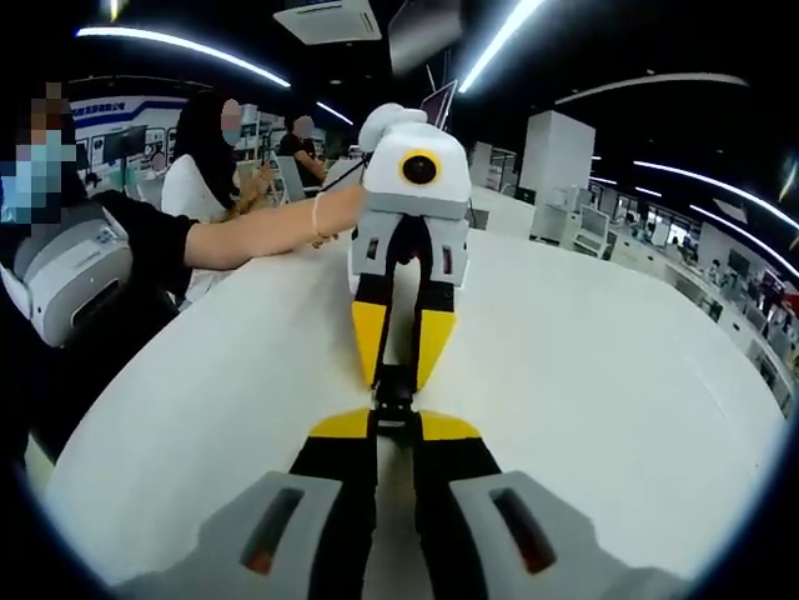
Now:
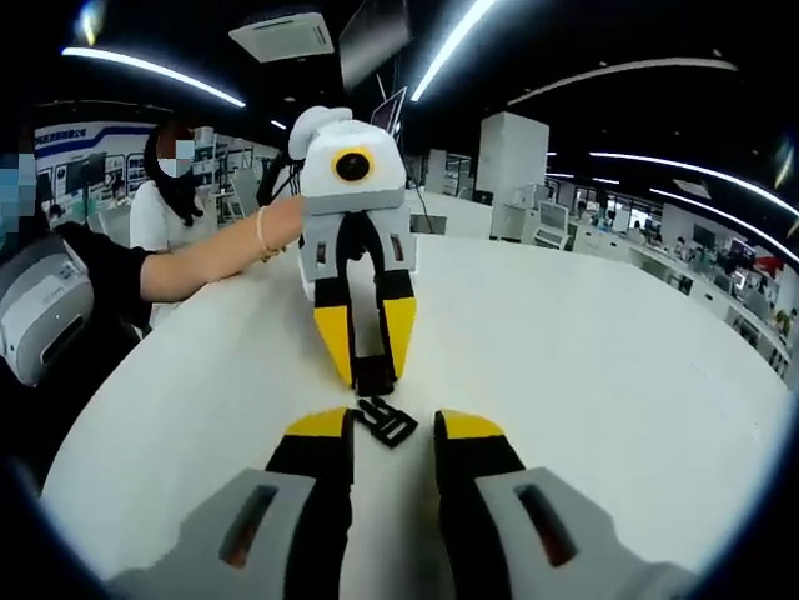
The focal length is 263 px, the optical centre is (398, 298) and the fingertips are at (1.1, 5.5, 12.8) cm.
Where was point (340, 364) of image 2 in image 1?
[366, 364]
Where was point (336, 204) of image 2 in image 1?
[396, 203]
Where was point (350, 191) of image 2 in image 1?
[412, 194]
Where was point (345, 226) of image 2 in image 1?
[401, 228]
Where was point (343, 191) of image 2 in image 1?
[406, 193]
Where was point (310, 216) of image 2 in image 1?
[368, 210]
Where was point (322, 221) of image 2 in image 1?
[380, 218]
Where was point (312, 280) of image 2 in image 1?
[358, 273]
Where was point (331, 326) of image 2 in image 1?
[367, 324]
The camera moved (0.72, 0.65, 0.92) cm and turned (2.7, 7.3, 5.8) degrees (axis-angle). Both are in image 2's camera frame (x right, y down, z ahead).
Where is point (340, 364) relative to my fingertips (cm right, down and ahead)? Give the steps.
Same point in image 1: (366, 364)
Lens distortion: too large to triangulate
Depth by eye: about 15.4 cm
Right of the camera: about -3.5 cm
Down from the camera: about 4.0 cm
Offset = (right, down, depth) - fingertips = (-3.5, 4.0, 15.4) - (1.1, 5.5, 12.8) = (-4.6, -1.5, 2.6) cm
Is that point where the fingertips would close? no
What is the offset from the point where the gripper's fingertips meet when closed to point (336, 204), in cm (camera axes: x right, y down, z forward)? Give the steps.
Same point in image 1: (396, 203)
Lens distortion: too large to triangulate
Depth by eye: about 15.8 cm
Right of the camera: about -4.0 cm
Down from the camera: about -6.0 cm
Offset = (right, down, depth) - fingertips = (-4.0, -6.0, 15.8) - (1.1, 5.5, 12.8) = (-5.1, -11.5, 3.0) cm
Is that point where the fingertips would close? no
